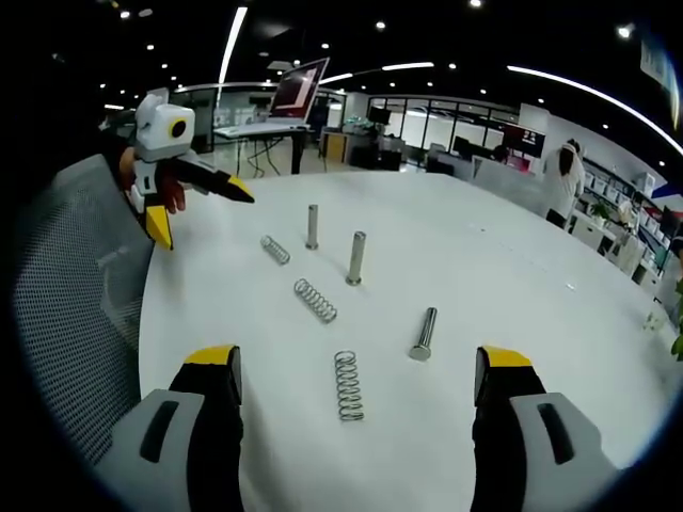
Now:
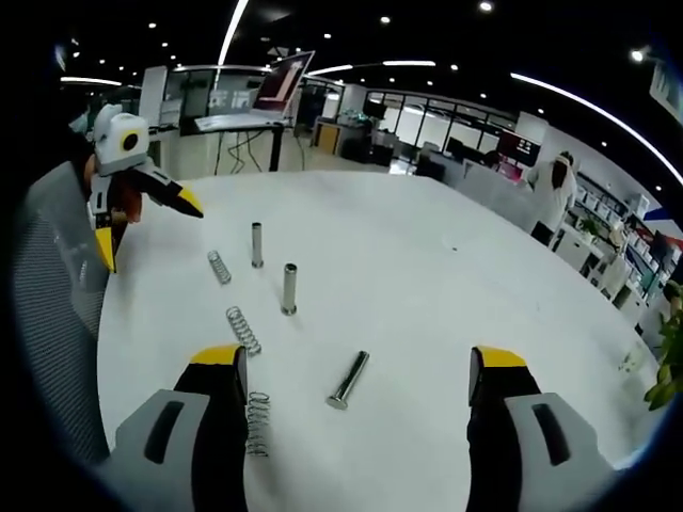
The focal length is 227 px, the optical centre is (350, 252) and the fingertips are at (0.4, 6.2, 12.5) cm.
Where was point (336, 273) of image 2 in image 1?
[386, 251]
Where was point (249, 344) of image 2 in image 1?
[325, 310]
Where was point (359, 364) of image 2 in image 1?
[430, 318]
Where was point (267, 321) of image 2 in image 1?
[336, 290]
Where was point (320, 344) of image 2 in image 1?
[390, 305]
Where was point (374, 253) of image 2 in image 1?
[414, 235]
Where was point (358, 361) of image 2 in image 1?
[428, 316]
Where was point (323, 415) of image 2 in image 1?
[407, 367]
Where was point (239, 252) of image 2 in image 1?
[291, 237]
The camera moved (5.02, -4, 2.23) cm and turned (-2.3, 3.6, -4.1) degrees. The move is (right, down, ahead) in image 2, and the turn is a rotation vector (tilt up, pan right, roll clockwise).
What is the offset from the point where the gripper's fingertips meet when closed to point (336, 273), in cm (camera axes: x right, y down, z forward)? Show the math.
Match in image 1: (386, 251)
Lens distortion: small
Without the rotation = (386, 251) rotated by (2.3, -3.6, 4.1) degrees = (372, 244)
Parallax in x = 372 - 336 = 36 px
Pixels from centre = 372 - 350 = 22 px
Depth = (focal length × move right - pixels from centre × move ahead) / parallax = (227 × 5.02 - 22 × 2.23) / 36 = (1139.54 - 49.06) / 36 = 1090.48 / 36 = 30.3 cm
Right of the camera = (x - centre x) × depth / focal length = (336 - 350) × 30.3 / 227 = -1.9 cm
Down from the camera = (y - centre y) × depth / focal length = (273 - 252) × 30.3 / 227 = 2.8 cm
From the fingertips = (right, down, depth) - fingertips = (-1.9, 2.8, 30.3) - (0.4, 6.2, 12.5) = (-2.3, -3.4, 17.8) cm
Between the fingers? no
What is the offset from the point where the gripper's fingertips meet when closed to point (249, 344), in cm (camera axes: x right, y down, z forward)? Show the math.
Match in image 1: (325, 310)
Lens distortion: too large to triangulate
Depth by eye ≈ 17.7 cm
Right of the camera ≈ -9.1 cm
Down from the camera ≈ 8.2 cm
From the fingertips = (right, down, depth) - fingertips = (-9.1, 8.2, 17.7) - (0.4, 6.2, 12.5) = (-9.5, 2.0, 5.2) cm
Between the fingers? no
